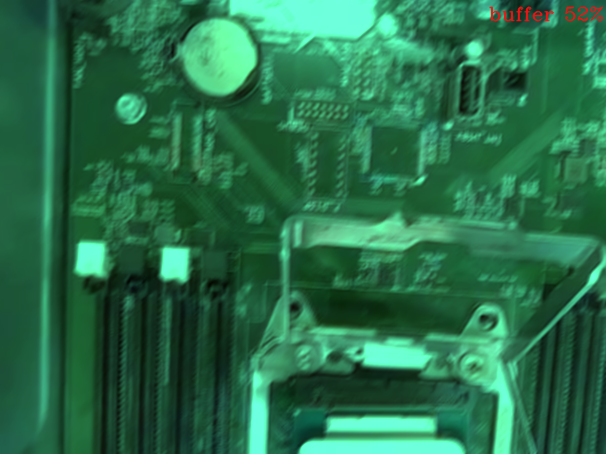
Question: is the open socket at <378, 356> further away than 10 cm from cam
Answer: yes

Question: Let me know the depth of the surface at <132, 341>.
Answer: approximately 16.6 cm

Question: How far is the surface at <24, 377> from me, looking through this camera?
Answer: approximately 15.3 cm

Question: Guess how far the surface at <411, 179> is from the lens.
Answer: approximately 16.7 cm

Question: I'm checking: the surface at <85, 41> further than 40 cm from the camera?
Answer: no

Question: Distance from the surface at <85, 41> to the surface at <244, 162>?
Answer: approximately 5.3 cm

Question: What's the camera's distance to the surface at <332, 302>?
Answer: approximately 16.7 cm

